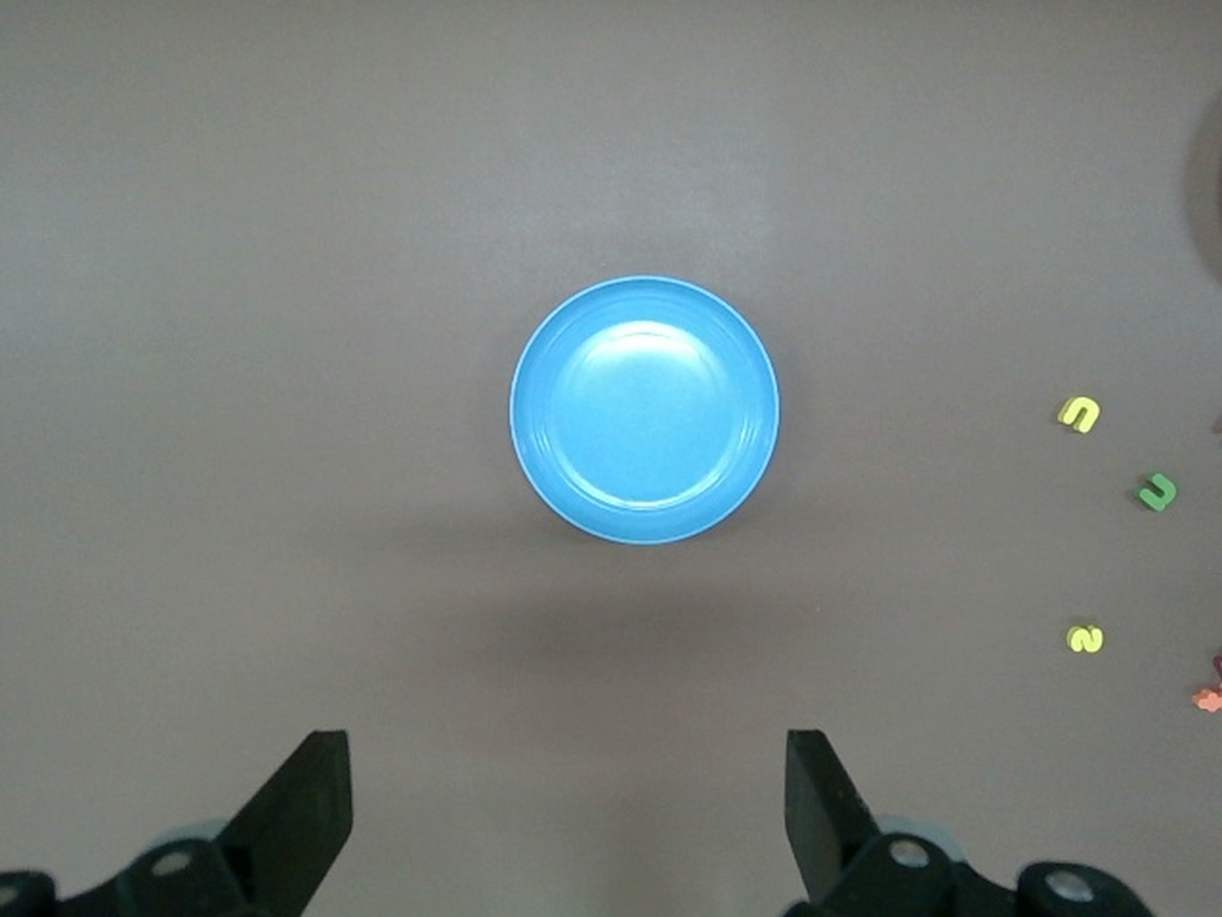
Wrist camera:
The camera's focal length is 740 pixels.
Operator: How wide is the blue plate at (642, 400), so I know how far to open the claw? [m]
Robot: 0.197 m.
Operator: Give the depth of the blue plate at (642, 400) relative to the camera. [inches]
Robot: 22.1 in.
